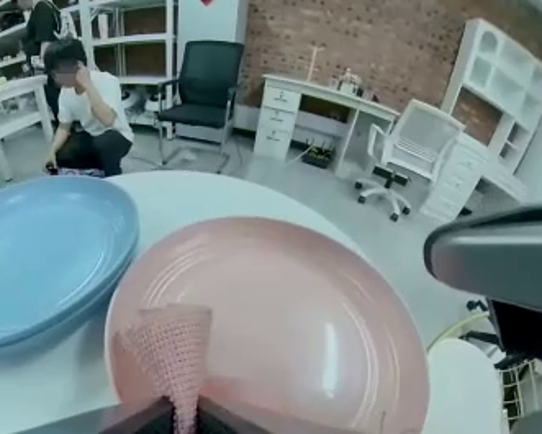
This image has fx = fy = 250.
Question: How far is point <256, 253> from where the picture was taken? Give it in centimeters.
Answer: 26.1

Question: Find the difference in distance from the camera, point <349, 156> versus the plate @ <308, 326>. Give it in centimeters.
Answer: 244.9

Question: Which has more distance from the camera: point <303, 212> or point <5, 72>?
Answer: point <5, 72>

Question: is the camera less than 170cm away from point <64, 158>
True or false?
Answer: true

